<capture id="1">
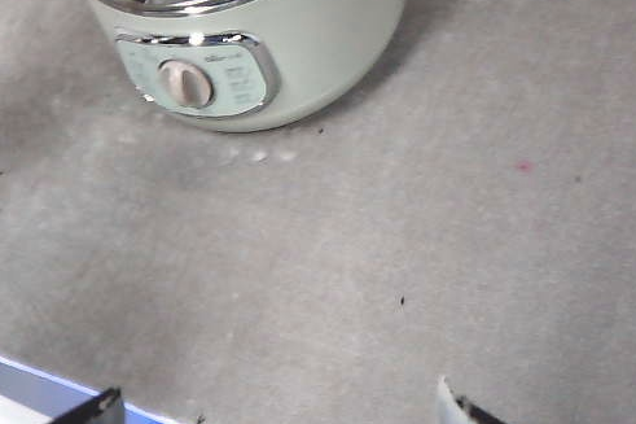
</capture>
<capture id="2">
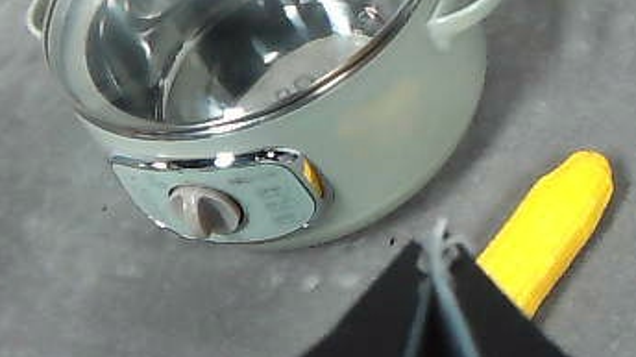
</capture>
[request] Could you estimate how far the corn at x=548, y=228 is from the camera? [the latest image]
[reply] 0.443 m
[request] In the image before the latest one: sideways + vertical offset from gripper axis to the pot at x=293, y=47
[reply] 0.003 m to the right, then 0.082 m up
